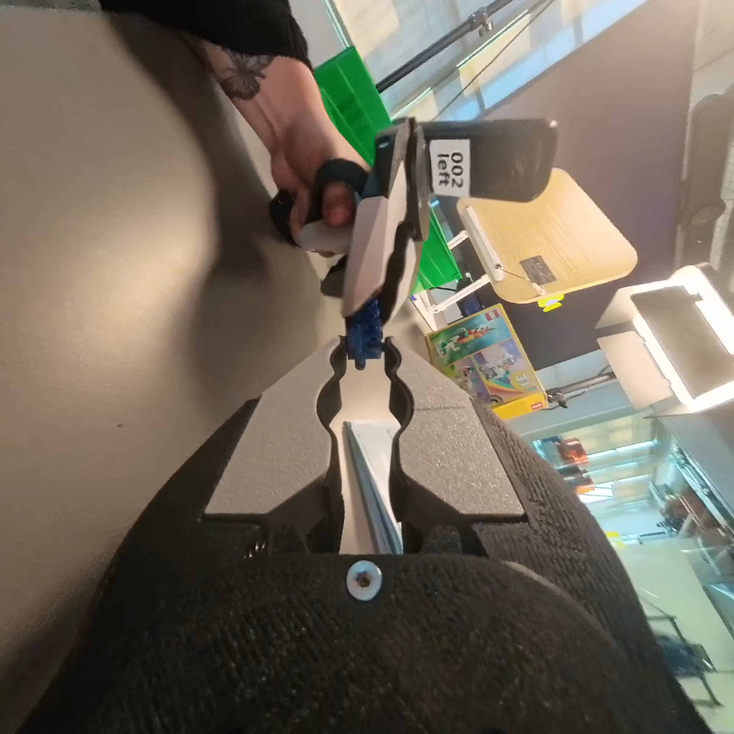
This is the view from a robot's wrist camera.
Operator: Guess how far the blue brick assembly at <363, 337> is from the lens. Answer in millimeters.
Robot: 146 mm
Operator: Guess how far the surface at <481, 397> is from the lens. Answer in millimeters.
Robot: 456 mm
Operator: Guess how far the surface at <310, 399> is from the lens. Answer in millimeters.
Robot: 95 mm
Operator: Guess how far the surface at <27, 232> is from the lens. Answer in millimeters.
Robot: 100 mm
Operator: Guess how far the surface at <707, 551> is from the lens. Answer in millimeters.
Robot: 4302 mm
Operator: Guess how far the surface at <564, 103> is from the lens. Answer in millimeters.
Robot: 1195 mm
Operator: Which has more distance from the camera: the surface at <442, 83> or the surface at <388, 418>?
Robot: the surface at <442, 83>
